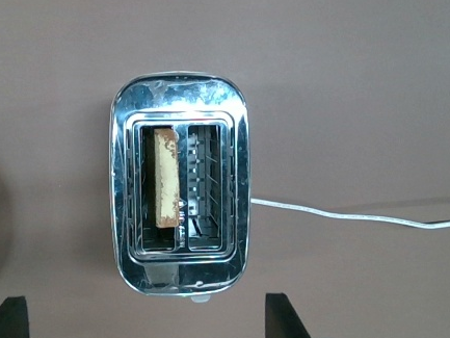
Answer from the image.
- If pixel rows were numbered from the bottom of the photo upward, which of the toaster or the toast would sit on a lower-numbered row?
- The toaster
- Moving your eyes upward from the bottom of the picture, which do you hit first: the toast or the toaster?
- The toaster
